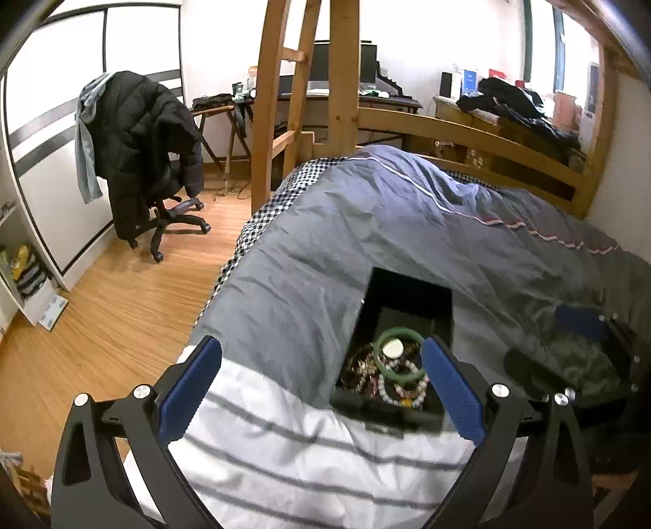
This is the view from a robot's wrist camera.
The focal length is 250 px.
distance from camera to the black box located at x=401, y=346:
0.31 m
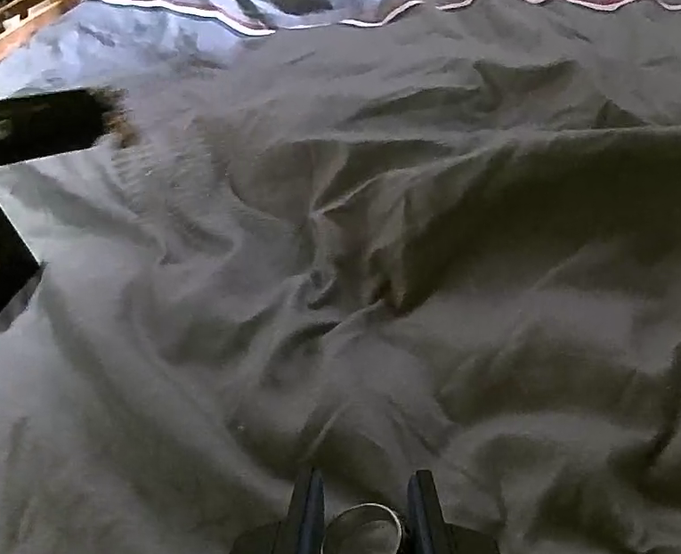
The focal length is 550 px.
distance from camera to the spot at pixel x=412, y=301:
0.22 m
